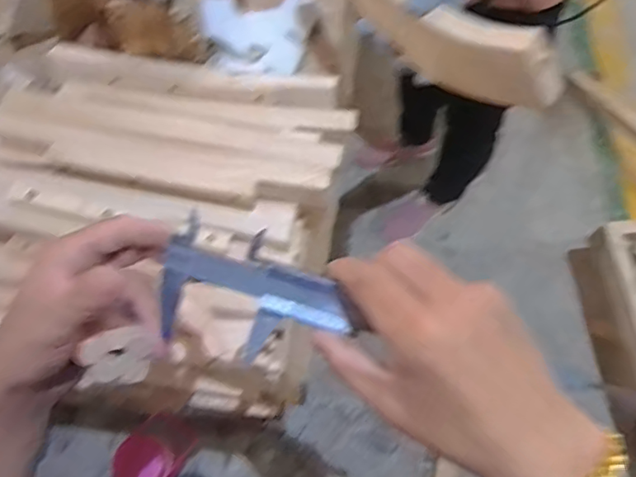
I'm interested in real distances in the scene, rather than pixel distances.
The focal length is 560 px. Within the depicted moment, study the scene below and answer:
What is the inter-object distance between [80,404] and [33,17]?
0.934 m

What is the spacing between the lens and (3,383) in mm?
307

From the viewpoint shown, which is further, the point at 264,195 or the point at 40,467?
the point at 40,467

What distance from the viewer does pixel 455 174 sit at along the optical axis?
1396 mm

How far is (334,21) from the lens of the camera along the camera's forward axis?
0.795 m

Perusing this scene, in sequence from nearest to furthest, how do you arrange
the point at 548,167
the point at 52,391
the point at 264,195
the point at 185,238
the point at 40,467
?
the point at 185,238
the point at 52,391
the point at 264,195
the point at 40,467
the point at 548,167

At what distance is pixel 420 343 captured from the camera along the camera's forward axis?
231 millimetres

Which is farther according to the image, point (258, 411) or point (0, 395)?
point (258, 411)

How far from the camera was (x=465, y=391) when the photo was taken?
0.234 m

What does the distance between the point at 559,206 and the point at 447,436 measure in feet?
4.861

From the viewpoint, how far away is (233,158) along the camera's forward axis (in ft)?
1.951

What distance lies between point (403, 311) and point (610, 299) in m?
1.196

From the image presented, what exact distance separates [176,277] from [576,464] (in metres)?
0.206

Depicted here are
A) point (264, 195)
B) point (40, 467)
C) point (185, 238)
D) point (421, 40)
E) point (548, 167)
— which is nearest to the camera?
point (185, 238)

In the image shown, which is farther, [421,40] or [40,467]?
[40,467]

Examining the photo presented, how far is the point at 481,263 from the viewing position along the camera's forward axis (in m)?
1.528

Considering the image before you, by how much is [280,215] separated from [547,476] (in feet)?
1.341

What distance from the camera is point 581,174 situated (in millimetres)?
1598

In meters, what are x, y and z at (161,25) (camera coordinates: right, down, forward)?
(-0.198, -0.270, 0.695)

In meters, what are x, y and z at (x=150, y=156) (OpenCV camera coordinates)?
(-0.183, -0.090, 0.605)

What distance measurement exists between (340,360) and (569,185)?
1506 mm

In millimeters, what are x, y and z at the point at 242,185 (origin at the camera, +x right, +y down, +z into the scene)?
(-78, -56, 582)

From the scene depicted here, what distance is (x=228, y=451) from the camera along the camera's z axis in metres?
1.345
